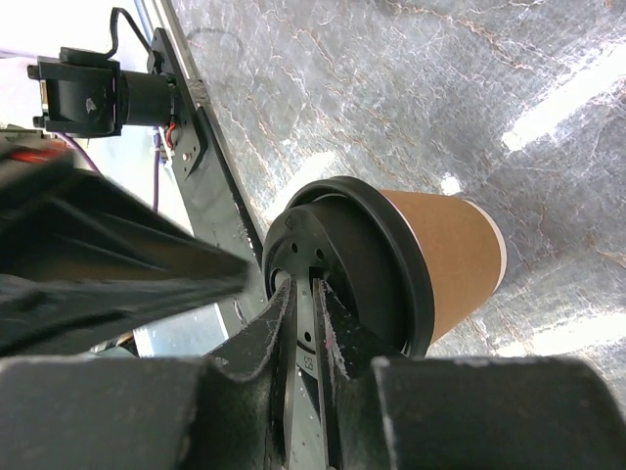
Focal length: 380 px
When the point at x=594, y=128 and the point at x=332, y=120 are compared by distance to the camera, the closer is the point at x=594, y=128.
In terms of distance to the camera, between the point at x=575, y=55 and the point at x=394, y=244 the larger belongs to the point at x=575, y=55.
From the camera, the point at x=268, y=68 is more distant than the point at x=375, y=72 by 87 millimeters.
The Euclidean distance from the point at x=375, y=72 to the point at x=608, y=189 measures 146 millimeters.
